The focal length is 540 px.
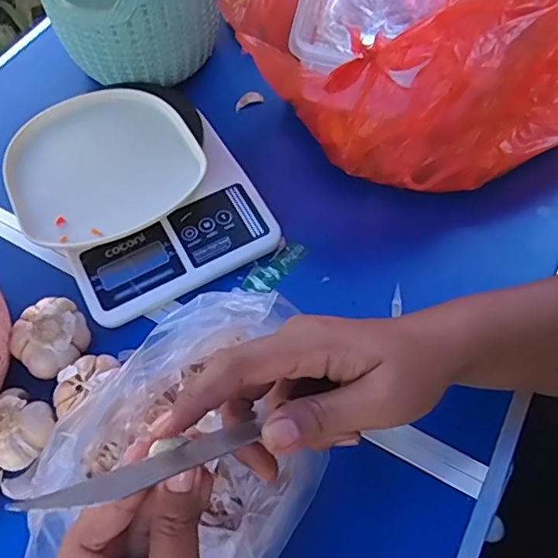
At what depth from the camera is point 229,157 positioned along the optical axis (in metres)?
0.469

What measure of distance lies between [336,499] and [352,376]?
0.128 m

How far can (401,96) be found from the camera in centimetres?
38.2

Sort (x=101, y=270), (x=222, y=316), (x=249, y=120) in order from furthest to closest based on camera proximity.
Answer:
1. (x=249, y=120)
2. (x=101, y=270)
3. (x=222, y=316)

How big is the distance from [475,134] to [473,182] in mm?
47

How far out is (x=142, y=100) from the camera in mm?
465

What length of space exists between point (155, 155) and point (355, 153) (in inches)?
6.52

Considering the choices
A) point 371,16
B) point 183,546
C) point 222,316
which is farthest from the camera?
point 371,16

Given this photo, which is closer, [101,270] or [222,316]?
[222,316]

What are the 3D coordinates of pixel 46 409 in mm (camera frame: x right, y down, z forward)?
(-155, 87, 366)

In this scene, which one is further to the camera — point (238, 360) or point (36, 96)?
point (36, 96)

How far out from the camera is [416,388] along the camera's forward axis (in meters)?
0.260

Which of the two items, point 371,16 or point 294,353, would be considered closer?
point 294,353

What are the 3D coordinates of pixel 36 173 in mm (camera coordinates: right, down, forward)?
(-193, -85, 425)

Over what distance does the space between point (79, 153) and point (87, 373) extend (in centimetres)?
18.7

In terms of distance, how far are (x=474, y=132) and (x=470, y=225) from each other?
0.271ft

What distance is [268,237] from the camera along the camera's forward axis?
1.422 ft

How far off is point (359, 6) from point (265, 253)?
0.797 ft

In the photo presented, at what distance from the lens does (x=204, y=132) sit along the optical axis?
471 mm

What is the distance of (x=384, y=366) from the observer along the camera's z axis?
0.258 metres

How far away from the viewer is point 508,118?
43.0 centimetres

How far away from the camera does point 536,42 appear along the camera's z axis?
0.403 m

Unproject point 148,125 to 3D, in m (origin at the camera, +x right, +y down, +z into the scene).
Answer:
(-0.112, -0.132, 0.456)
